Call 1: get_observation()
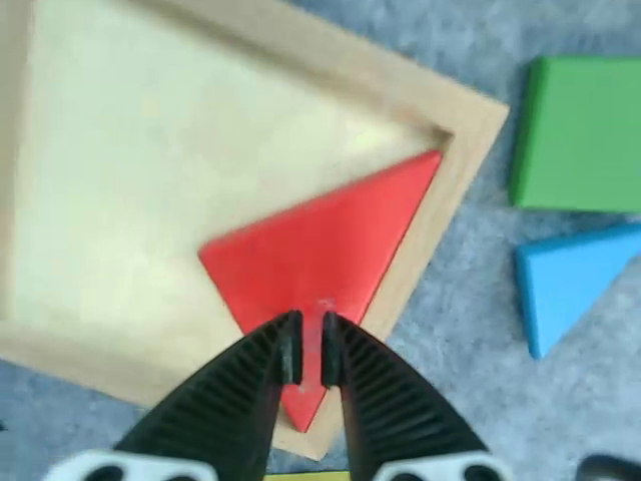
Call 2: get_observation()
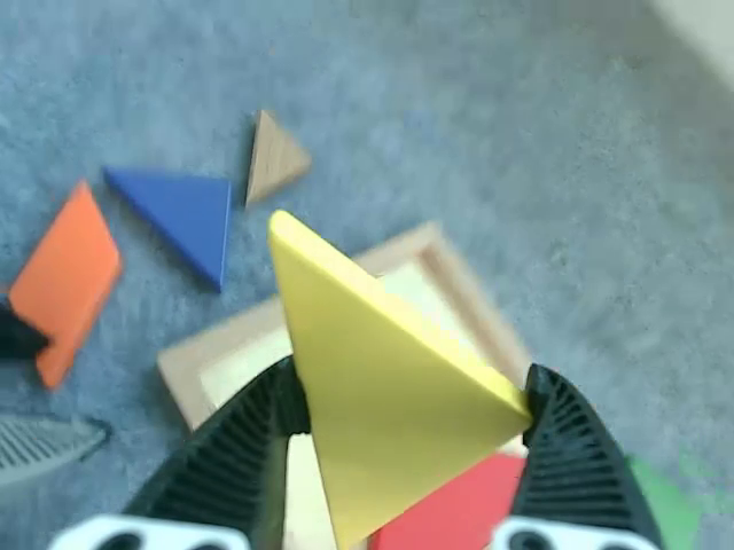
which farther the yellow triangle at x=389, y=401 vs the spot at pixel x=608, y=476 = the yellow triangle at x=389, y=401
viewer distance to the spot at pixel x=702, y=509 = 21.2 cm
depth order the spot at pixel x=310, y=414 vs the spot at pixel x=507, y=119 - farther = the spot at pixel x=507, y=119
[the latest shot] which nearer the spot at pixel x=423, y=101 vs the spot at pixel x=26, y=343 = the spot at pixel x=26, y=343
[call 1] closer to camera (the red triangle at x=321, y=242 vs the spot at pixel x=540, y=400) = the red triangle at x=321, y=242
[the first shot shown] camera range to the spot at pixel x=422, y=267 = 12.1 cm
